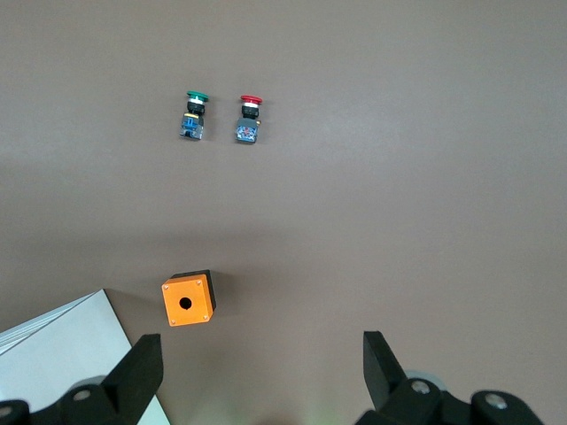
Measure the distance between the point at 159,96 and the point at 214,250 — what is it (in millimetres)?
297

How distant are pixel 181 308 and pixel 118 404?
0.513 meters

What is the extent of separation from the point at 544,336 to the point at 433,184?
14.93 inches

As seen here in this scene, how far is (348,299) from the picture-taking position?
2.173ft

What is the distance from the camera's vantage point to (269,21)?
60.0cm

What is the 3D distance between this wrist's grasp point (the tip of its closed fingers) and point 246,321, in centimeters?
53.1

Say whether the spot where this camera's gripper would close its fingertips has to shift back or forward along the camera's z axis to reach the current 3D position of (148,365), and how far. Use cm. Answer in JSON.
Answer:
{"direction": "back", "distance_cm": 2.9}

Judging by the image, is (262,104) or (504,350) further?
(504,350)

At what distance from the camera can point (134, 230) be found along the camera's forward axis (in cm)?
64.7

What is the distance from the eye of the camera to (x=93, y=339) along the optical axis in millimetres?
571

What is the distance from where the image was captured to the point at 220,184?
0.636 m

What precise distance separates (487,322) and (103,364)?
0.710 m

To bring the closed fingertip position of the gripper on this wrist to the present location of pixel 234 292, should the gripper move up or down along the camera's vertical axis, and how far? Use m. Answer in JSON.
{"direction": "down", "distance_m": 0.092}

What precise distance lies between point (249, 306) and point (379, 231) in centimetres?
28.8

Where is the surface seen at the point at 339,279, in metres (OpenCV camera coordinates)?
(0.104, 0.126, 0.657)

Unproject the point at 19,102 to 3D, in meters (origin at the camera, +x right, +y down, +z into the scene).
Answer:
(-0.483, -0.203, 0.618)

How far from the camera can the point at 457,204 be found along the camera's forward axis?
63.9cm

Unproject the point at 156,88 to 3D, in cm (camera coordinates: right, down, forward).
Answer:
(-23.3, -22.7, 61.5)

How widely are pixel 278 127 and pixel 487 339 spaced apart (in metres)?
0.580

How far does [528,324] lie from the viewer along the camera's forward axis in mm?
667

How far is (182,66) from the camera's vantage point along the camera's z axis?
61.0cm

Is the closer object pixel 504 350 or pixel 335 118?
pixel 335 118

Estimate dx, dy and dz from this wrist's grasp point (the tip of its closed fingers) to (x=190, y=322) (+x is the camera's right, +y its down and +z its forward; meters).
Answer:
(-0.156, 0.132, 0.439)

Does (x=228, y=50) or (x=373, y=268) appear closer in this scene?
(x=228, y=50)

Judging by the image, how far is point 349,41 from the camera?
1.980 ft
